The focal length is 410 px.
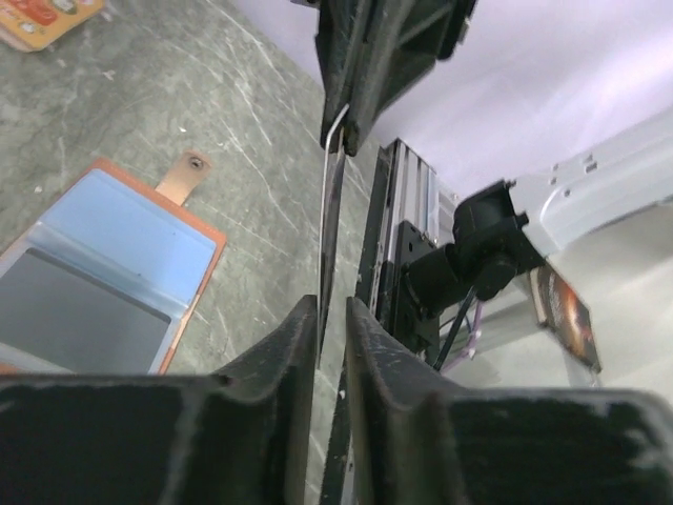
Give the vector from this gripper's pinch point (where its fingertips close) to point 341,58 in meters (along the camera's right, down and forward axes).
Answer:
(0.001, -0.079, -0.023)

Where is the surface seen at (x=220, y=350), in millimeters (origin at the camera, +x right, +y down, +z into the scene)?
(-78, 65, 279)

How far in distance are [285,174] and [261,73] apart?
14.9cm

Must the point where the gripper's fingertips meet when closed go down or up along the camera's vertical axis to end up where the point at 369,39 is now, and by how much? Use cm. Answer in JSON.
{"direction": "up", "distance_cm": 8.4}

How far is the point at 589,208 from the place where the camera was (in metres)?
0.329

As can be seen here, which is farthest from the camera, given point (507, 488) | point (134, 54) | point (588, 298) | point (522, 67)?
point (588, 298)

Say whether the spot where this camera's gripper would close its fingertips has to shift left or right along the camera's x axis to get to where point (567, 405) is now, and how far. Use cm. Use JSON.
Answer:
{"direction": "right", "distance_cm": 1.8}

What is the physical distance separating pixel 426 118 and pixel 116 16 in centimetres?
43.2

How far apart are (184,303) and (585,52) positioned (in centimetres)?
58.4

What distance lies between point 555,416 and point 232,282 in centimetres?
29.6

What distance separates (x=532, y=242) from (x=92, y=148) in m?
0.354

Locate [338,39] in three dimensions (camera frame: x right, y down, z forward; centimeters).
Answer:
(0.1, -6.7, 12.7)

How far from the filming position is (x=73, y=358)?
0.708ft

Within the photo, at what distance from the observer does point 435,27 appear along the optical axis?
0.166m

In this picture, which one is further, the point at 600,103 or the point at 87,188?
the point at 600,103

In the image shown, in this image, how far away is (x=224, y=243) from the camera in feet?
1.066

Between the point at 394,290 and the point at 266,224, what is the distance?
157 millimetres

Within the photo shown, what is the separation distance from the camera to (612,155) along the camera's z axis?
0.322 m

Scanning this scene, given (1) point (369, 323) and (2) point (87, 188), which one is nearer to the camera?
(1) point (369, 323)

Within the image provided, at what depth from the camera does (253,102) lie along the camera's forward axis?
0.444m

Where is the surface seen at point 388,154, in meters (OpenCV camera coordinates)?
(0.081, -0.155, 0.632)

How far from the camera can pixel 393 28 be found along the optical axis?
12.4 cm

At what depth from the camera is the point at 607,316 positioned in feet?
3.374

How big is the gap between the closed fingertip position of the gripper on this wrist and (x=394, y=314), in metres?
0.275

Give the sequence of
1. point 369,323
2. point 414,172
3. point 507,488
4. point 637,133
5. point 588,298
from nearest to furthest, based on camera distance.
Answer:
point 507,488, point 369,323, point 637,133, point 414,172, point 588,298

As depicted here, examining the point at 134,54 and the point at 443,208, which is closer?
the point at 134,54

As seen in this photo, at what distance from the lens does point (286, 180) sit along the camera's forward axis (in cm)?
41.7
